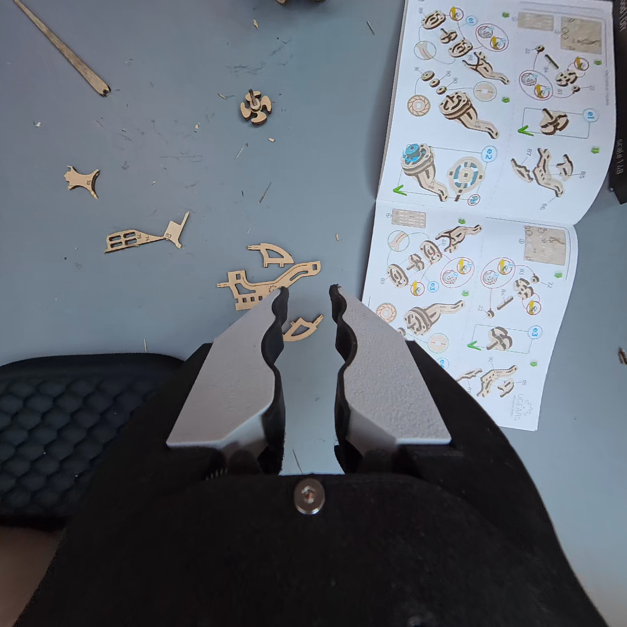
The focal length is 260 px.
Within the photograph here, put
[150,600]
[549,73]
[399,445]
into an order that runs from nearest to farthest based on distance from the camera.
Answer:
[150,600] → [399,445] → [549,73]

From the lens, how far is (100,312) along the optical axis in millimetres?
202

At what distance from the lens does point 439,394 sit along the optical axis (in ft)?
0.247

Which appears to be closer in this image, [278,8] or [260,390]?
[260,390]

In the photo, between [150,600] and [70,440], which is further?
[70,440]

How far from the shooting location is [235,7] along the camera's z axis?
190mm

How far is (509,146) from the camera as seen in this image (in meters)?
0.171

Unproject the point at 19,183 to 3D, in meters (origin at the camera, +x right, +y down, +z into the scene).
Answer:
(-0.223, -0.099, 0.200)

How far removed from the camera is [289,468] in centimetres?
20.2

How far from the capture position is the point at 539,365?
0.191m

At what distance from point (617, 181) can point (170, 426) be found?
11.59 inches

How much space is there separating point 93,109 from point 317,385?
0.266 m

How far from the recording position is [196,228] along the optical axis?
198 millimetres

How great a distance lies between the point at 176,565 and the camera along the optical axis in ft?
0.137

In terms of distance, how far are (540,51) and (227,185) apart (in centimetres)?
23.2

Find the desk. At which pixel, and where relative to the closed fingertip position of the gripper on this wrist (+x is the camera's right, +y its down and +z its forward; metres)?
[169,152], offset (-0.105, -0.106, 0.043)

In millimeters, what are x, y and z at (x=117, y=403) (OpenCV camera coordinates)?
(-138, 64, 185)
